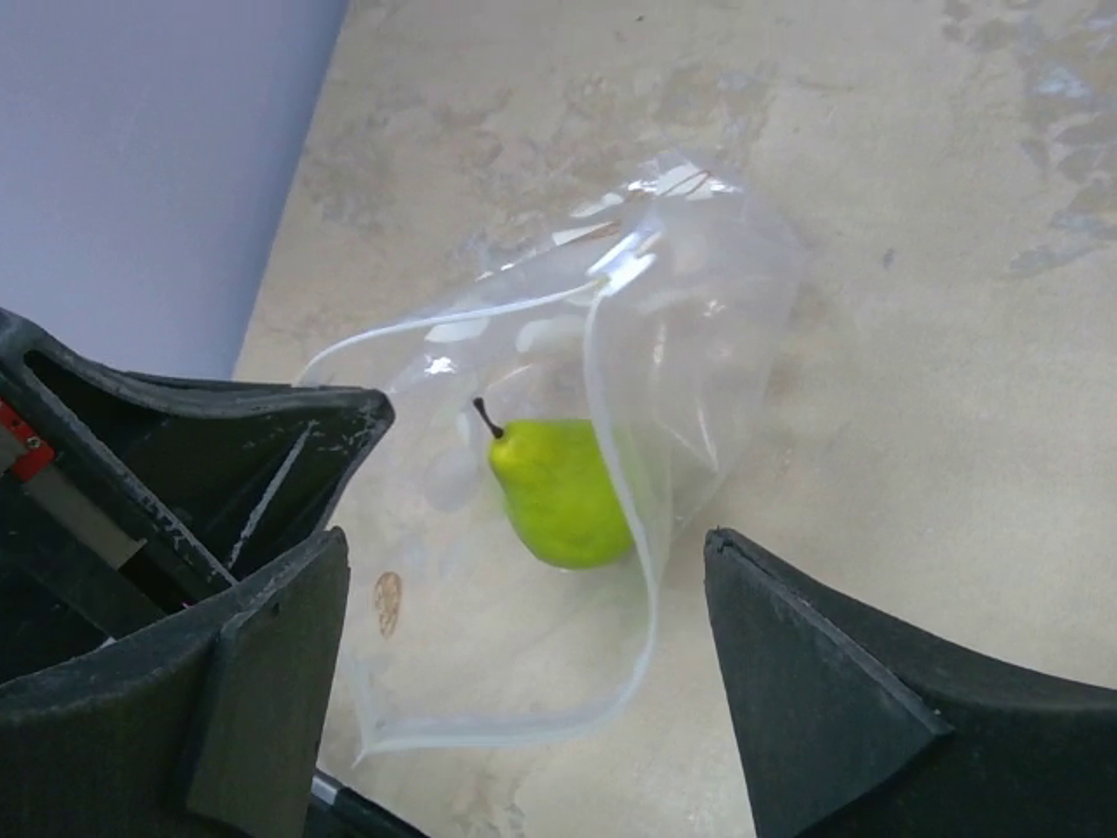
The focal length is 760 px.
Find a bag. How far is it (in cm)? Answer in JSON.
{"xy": [513, 629], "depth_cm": 44.3}
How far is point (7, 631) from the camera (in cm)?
15.3
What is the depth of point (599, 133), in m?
0.486
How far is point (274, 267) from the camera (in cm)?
62.4
